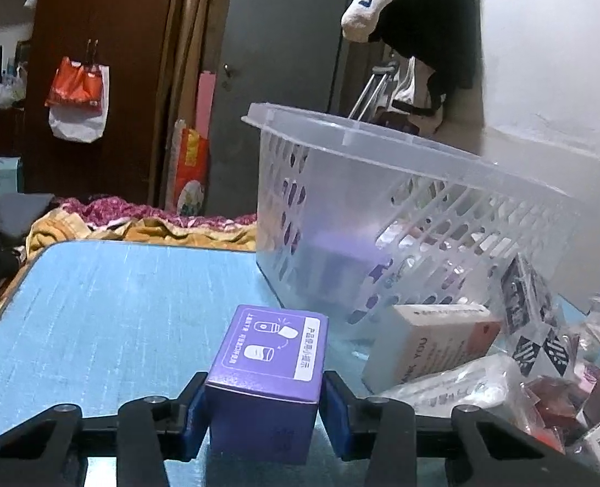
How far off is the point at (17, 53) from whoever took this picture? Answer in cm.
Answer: Approximately 207.0 centimeters.
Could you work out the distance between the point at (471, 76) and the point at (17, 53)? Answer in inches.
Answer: Approximately 106.2 inches.
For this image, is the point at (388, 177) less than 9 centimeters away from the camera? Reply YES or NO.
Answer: NO.
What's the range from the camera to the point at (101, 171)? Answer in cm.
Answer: Approximately 206.3 centimeters.
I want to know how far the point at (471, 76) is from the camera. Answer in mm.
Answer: Approximately 1194 millimeters.
